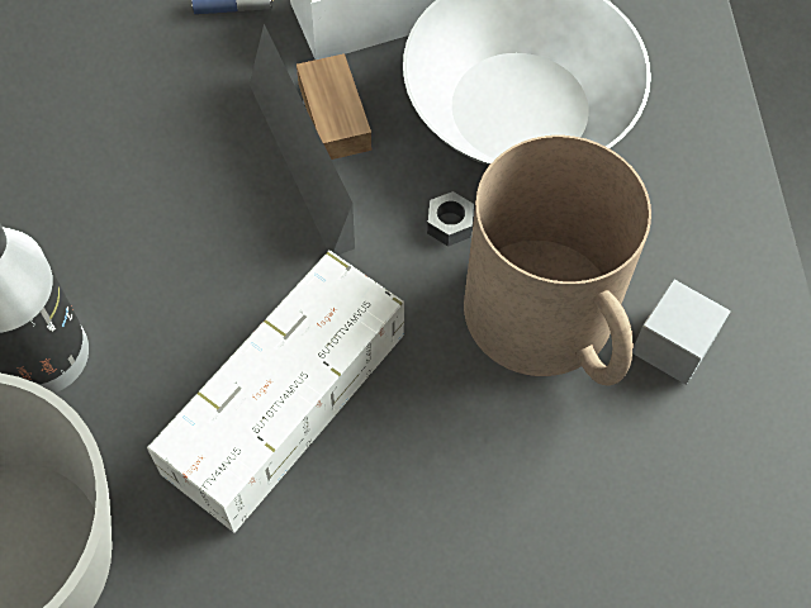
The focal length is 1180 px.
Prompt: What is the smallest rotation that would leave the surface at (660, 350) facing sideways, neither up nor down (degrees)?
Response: 0

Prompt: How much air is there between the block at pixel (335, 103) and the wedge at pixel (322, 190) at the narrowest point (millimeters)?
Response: 6

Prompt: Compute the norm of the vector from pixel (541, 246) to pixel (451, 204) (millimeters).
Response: 58

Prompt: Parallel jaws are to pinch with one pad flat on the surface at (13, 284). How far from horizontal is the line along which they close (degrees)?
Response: 26

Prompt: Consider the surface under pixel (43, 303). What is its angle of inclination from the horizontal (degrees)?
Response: 90

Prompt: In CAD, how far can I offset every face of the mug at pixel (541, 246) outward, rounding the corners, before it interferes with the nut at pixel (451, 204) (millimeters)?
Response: 17

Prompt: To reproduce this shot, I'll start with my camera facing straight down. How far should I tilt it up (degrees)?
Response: 27

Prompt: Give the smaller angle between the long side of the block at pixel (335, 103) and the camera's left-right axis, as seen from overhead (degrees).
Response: 74

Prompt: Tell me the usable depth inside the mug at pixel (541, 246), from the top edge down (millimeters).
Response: 103

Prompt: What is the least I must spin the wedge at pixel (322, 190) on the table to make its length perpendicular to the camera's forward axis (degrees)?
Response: 66

